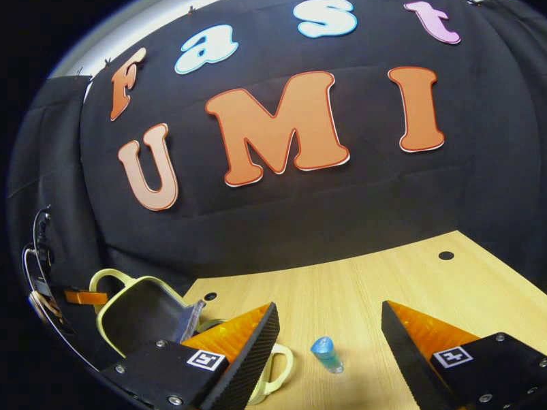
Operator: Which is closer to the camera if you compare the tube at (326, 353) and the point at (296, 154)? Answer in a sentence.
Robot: Comparing how far the tube at (326, 353) and the point at (296, 154) are from the camera, the nearer is the tube at (326, 353).
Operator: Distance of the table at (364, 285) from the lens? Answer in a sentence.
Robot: In this image, the depth of the table at (364, 285) is roughly 56 cm.
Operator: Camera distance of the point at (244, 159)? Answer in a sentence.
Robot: The point at (244, 159) is at a depth of 61 cm.
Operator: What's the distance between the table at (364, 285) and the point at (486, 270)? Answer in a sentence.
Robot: The real-world distance between the table at (364, 285) and the point at (486, 270) is approximately 39 cm.
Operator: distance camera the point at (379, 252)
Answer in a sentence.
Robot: The point at (379, 252) appears at a camera distance of 69 cm.
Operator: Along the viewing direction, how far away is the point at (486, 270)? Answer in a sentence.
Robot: The point at (486, 270) lies at roughly 37 cm from the camera.
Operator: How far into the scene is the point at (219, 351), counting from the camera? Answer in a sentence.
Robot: The camera sees the point at (219, 351) at a depth of 8 cm.
